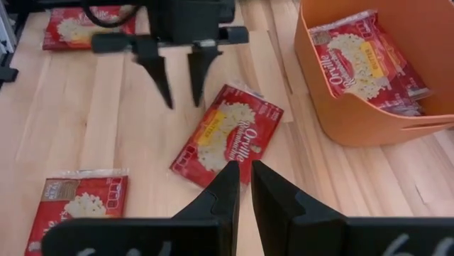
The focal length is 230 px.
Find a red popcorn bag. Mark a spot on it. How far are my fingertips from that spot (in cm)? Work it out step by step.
Where the fingertips would meet: at (247, 168), depth: about 10.9 cm
Red popcorn bag: at (230, 137), depth: about 32.9 cm
Forward = object depth - fingertip depth = 32.9 - 10.9 = 22.0 cm
Right of the fingertips: about -0.3 cm
Down from the fingertips: about -0.7 cm
Straight-line distance = sqrt(forward^2 + right^2 + down^2) = sqrt(22.0^2 + (-0.3)^2 + (-0.7)^2) = 22.0 cm
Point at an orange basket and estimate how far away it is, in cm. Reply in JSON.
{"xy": [416, 20], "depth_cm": 34.8}
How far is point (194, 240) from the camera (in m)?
0.035
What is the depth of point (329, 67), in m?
0.338
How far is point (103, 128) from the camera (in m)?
0.344
